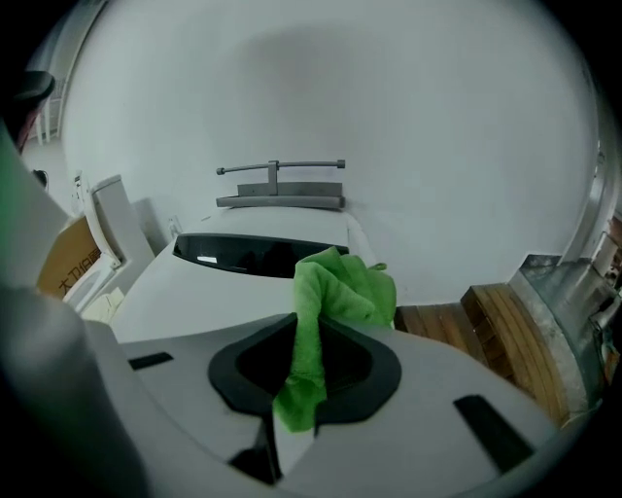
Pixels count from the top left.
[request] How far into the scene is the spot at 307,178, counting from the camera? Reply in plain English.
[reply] The estimated depth of the spot at 307,178 from the camera is 32.9 cm.
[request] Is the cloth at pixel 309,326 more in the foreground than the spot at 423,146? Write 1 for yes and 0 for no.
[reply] 1
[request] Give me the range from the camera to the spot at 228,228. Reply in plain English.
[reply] Relative to the camera, the spot at 228,228 sits at a depth of 21.9 cm.
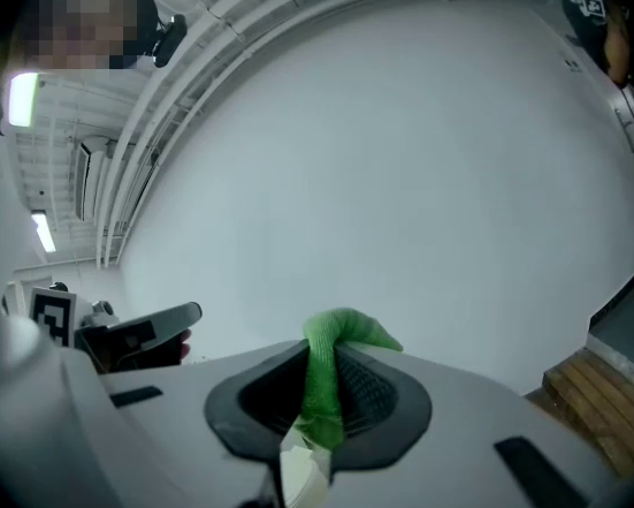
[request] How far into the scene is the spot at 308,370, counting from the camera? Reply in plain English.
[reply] The estimated depth of the spot at 308,370 from the camera is 9.1 cm.
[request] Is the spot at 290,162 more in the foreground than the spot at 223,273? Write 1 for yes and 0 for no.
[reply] 1
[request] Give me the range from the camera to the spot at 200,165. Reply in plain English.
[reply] Relative to the camera, the spot at 200,165 sits at a depth of 109.9 cm.
